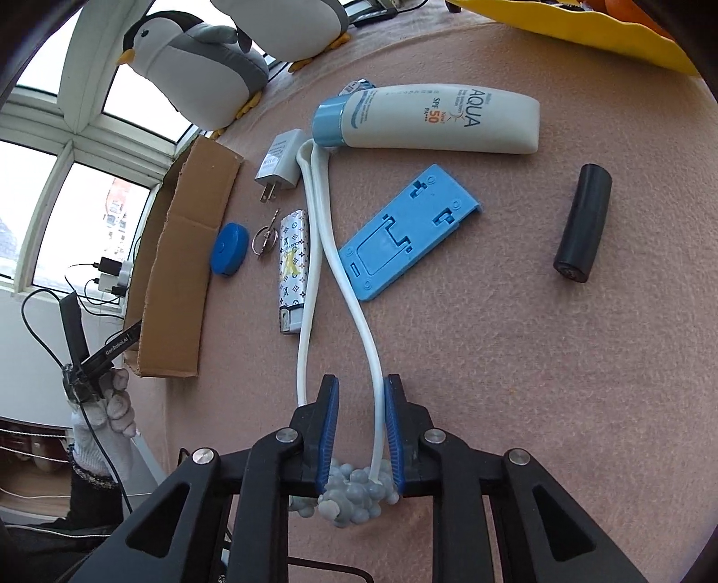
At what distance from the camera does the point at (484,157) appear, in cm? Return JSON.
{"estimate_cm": 11.7}
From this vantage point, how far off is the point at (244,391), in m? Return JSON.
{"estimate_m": 0.190}
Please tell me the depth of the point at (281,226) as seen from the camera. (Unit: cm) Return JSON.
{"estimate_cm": 18.1}
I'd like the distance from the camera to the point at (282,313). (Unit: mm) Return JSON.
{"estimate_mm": 163}
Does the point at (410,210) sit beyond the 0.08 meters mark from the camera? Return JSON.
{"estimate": true}
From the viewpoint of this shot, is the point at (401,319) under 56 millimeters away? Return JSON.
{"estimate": false}
